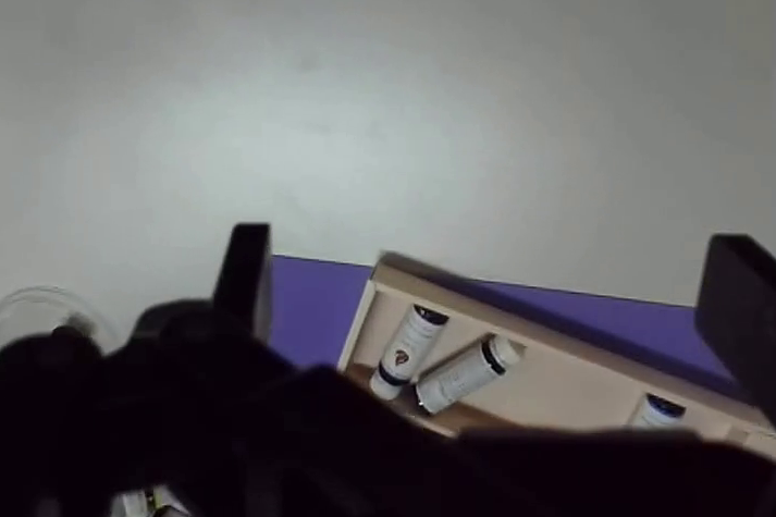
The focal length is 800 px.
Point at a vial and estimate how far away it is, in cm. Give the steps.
Pixel: (479, 366)
Opposite edges: (417, 400), (515, 344)
Size in the image = √((515 − 417)² + (400 − 344)²) = 113 px
Actual size ≈ 7.7 cm
Distance from the camera = focal length × actual size ÷ size in the image = 800 × 7.7 ÷ 113 = 54.5 cm
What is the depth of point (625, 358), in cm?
51.4
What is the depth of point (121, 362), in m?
0.115
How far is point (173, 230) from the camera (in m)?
0.560
